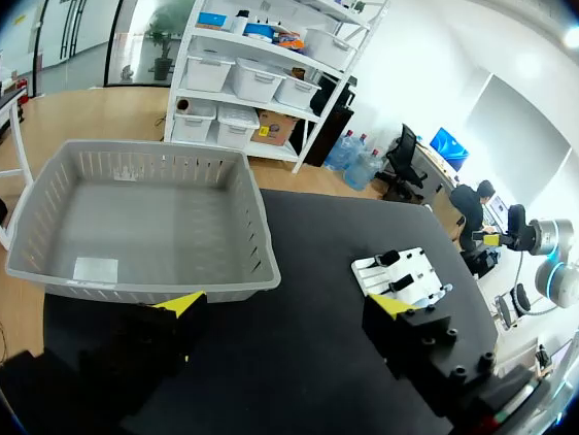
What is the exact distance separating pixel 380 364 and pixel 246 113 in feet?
5.629

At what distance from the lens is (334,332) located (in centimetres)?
28.9

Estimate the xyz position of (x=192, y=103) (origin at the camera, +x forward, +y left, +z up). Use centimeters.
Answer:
(131.2, 70.7, 83.2)

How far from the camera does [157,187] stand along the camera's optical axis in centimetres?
32.7

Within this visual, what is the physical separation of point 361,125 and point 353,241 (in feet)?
7.390

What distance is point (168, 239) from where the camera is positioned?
0.281 m

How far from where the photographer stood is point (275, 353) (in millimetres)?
237

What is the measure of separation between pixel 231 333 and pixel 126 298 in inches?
5.31

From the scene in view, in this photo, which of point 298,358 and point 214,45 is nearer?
point 298,358

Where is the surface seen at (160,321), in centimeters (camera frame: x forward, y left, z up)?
(6.9, 5.2, -4.2)

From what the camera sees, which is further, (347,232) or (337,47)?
(337,47)

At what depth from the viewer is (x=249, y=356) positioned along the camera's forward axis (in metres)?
0.222

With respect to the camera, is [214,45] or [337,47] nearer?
[337,47]

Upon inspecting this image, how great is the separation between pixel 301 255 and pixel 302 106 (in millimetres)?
1472

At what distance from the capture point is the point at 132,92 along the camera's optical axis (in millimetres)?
1911

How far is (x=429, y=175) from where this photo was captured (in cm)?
225.2

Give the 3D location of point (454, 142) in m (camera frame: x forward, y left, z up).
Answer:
(2.080, -2.143, 0.959)

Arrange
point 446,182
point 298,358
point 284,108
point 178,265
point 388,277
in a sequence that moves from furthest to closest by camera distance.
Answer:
point 446,182 → point 284,108 → point 388,277 → point 178,265 → point 298,358

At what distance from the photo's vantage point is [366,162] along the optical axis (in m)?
1.994

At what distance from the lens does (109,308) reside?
17.6 cm

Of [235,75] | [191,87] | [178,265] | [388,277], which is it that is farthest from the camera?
[235,75]

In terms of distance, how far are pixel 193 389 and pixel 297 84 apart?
5.328 ft

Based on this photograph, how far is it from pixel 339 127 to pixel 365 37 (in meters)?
0.913
